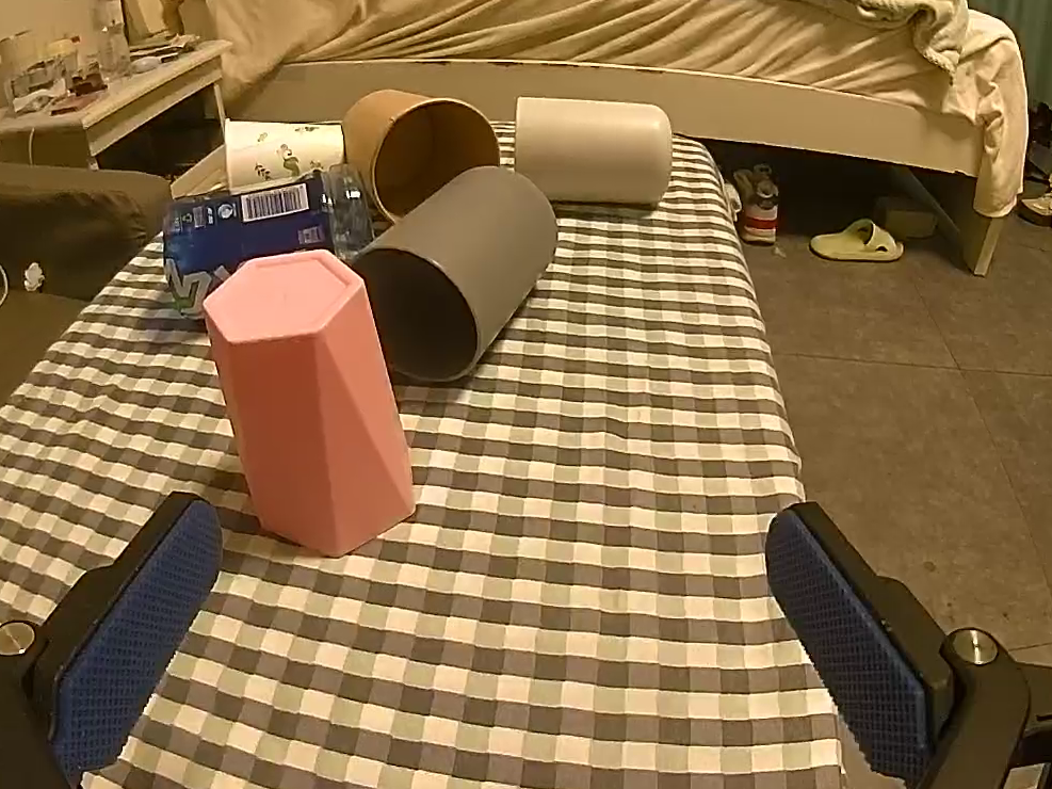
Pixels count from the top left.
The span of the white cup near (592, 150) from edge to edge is 68 mm.
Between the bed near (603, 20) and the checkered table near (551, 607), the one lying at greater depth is the bed.
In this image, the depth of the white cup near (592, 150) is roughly 407 mm.
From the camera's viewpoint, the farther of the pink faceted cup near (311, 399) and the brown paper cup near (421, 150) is the brown paper cup.
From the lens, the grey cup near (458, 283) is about 266 mm away.
